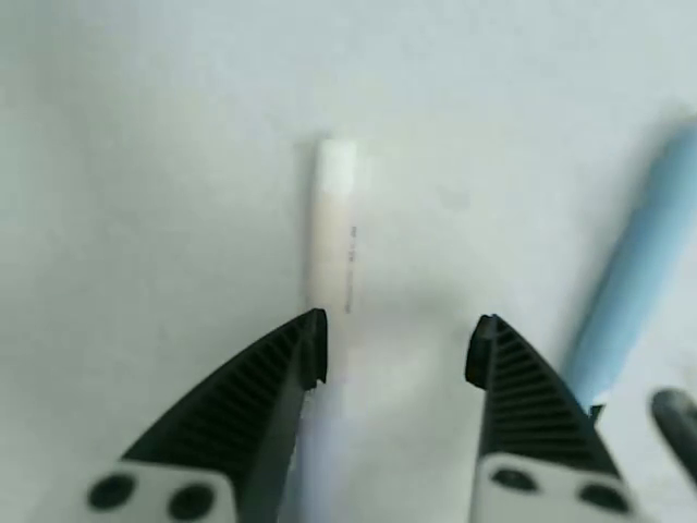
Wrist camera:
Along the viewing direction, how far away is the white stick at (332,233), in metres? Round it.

0.15

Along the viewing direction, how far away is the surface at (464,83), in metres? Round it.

0.14

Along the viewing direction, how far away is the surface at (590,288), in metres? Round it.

0.14

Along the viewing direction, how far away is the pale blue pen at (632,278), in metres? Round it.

0.14

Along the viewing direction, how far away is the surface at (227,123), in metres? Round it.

0.15

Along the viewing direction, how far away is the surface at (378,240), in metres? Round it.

0.15

